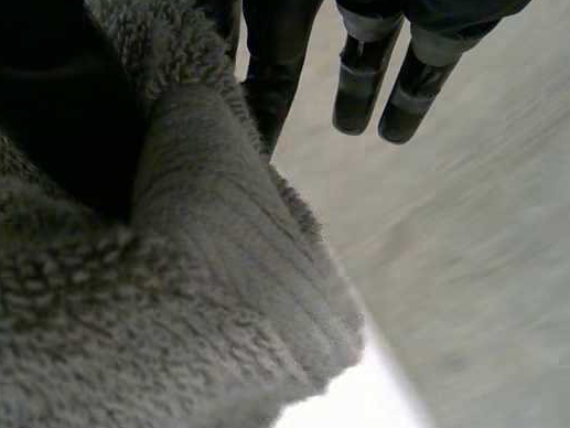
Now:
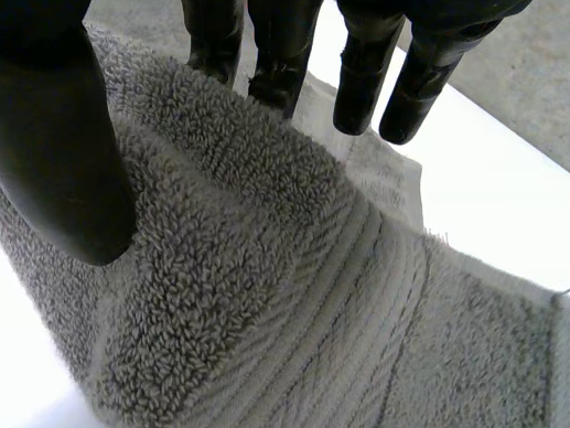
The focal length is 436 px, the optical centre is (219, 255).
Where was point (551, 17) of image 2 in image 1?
[434, 278]
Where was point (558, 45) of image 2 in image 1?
[434, 302]
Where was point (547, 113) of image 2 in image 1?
[415, 352]
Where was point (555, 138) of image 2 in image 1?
[416, 375]
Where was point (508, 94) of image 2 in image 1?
[392, 323]
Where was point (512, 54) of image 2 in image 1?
[401, 293]
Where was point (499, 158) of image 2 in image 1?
[360, 384]
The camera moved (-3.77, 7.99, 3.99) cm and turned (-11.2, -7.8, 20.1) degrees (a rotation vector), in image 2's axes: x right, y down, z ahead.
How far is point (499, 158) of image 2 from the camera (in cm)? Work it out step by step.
Same point in image 1: (360, 384)
Lens distortion: small
Without the rotation = (360, 384) rotated by (11.2, 7.8, -20.1) degrees = (446, 234)
Disparity in y = 234 − 158 = 76 px
Pixels from centre = 234 − 255 = -21 px
Depth = (focal length × move down − pixels from centre × move ahead) / disparity = (436 × 7.99 − (-21) × 3.99) / 76 = (3483.64 − (-83.79)) / 76 = 3567.43 / 76 = 46.9 cm
